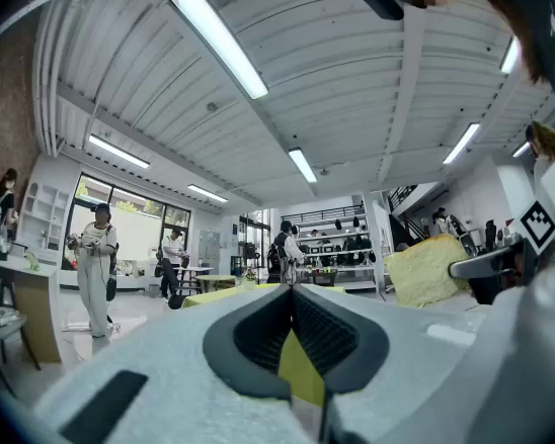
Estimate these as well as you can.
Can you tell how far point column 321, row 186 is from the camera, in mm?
4091
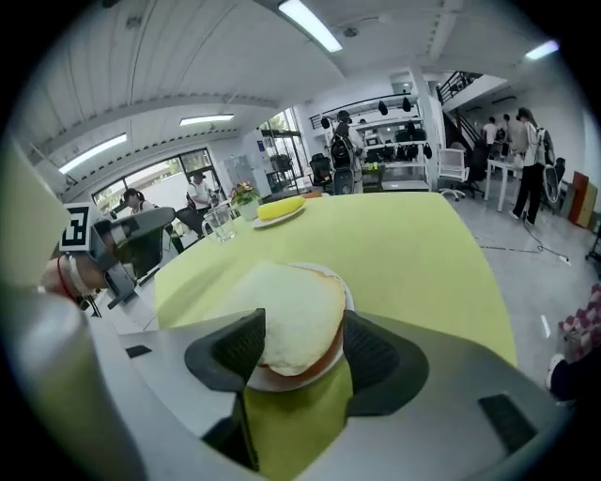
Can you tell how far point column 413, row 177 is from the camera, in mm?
2660
